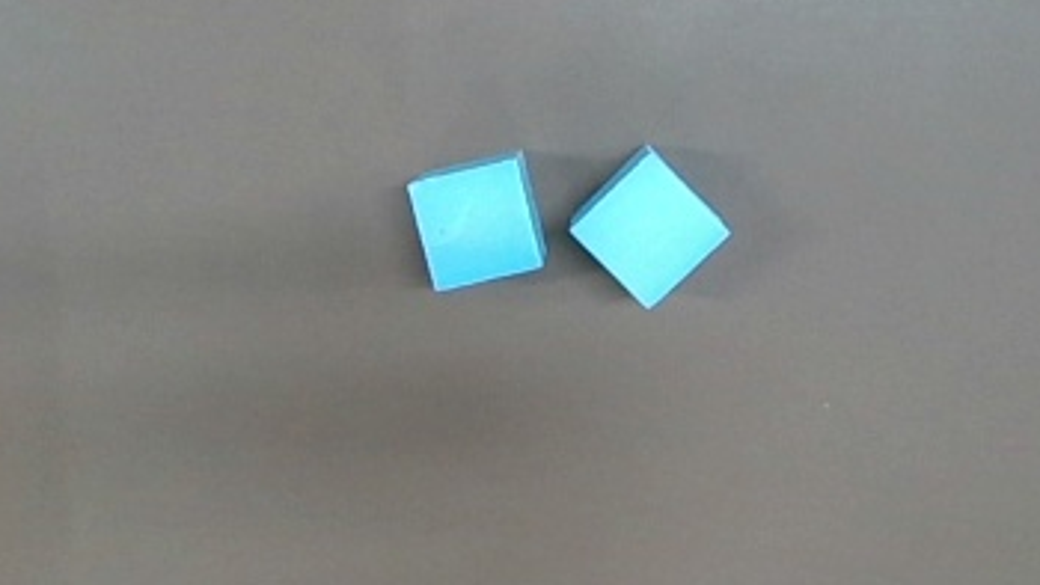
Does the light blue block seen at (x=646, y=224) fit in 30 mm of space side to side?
Nope.
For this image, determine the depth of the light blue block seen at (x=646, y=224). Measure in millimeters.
608
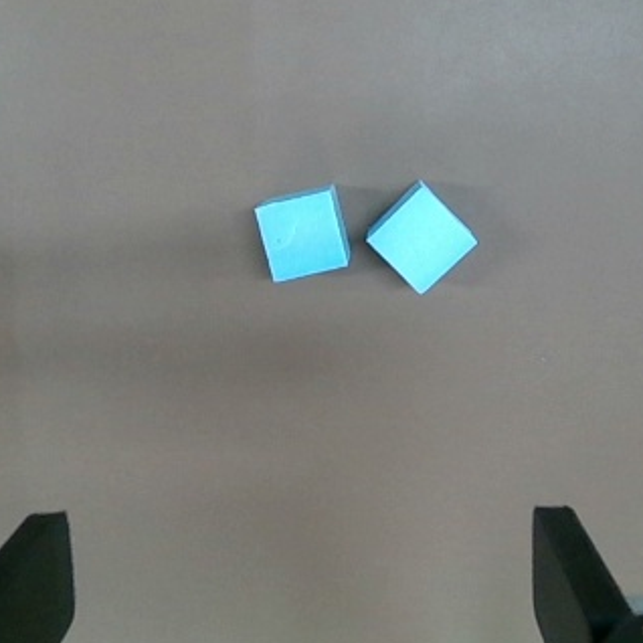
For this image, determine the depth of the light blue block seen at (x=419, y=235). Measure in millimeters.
600
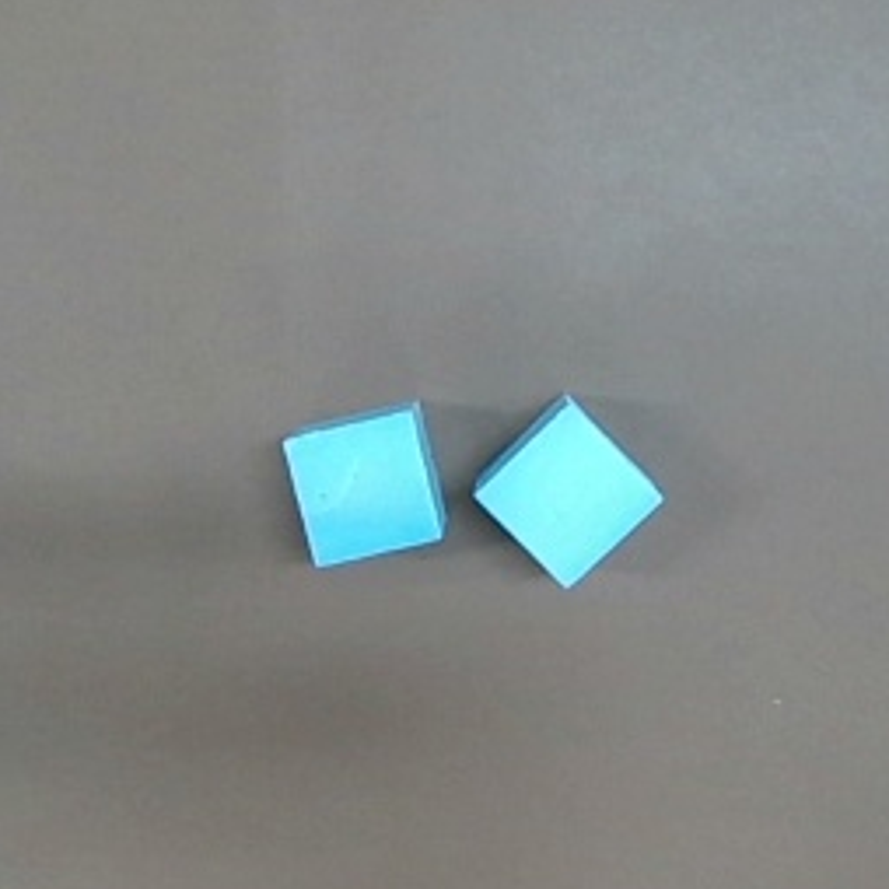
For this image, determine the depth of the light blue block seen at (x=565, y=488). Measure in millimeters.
607
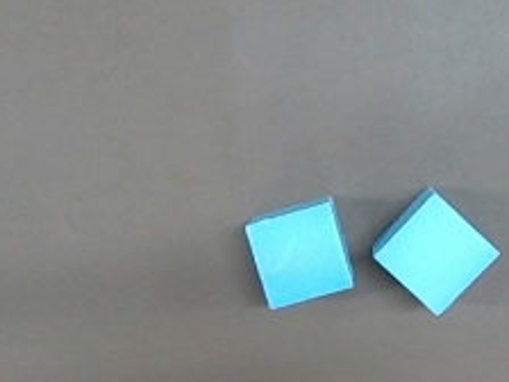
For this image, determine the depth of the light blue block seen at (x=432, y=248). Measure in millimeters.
592
